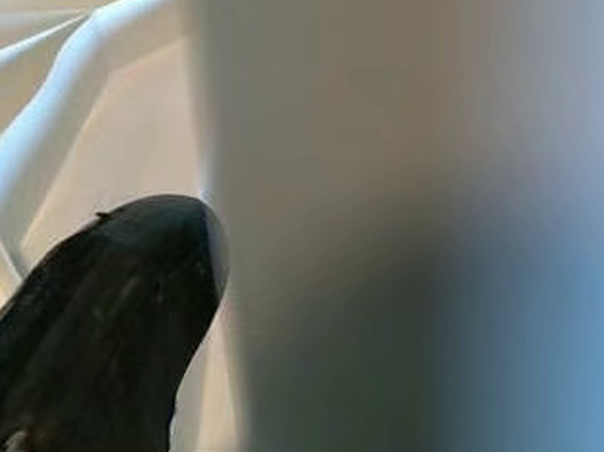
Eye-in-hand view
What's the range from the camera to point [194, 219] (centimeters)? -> 8.5 cm
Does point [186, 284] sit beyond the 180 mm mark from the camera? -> no
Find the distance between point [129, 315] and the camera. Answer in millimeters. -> 75 mm
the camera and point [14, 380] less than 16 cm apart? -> yes
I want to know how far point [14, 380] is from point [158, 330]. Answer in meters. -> 0.018 m
